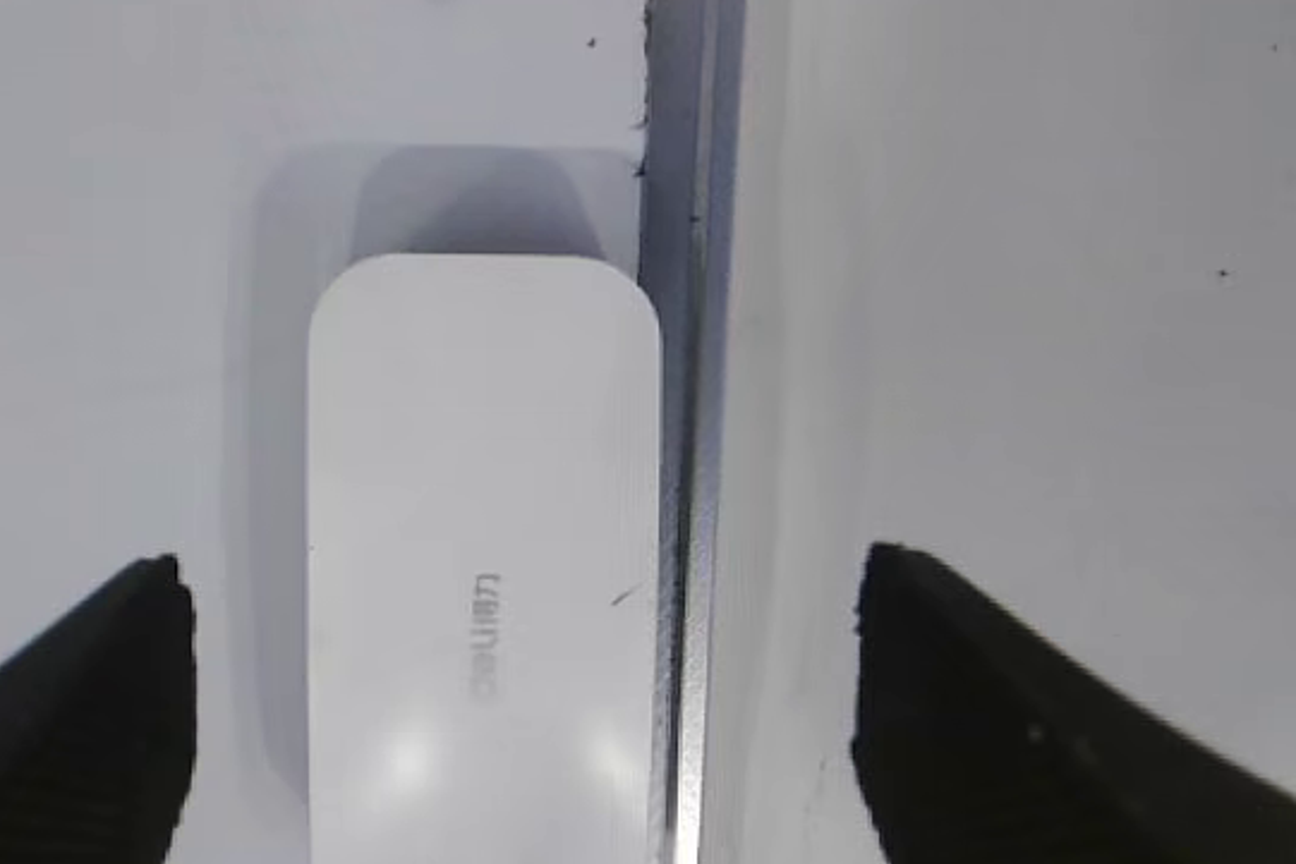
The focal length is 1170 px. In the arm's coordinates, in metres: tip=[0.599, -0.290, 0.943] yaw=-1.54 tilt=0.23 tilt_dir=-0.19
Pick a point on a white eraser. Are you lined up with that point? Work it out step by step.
White eraser: at (485, 384)
Going straight down, the gripper lands at: (489, 427)
Gap right in the picture ≈ -0.001 m
Gap up in the picture ≈ 0.007 m
Picture right, in the arm's axes = (cos(yaw), sin(yaw)) = (cos(-1.54), sin(-1.54)) = (0.031, -1.000)
Picture up, in the arm's axes = (-sin(yaw), cos(yaw)) = (1.000, 0.031)
Move = gap right × picture right + gap up × picture up = -0.001 × (0.031, -1.000) + 0.007 × (1.000, 0.031) = (0.007, 0.001) m
New position = tip + move = (0.599, -0.290) + (0.007, 0.001) = (0.606, -0.289) m
Distance to move = √(0.007² + 0.001²) = 0.007 m
Lined up (within 0.02 m)? 0.007 < 0.02, so yes
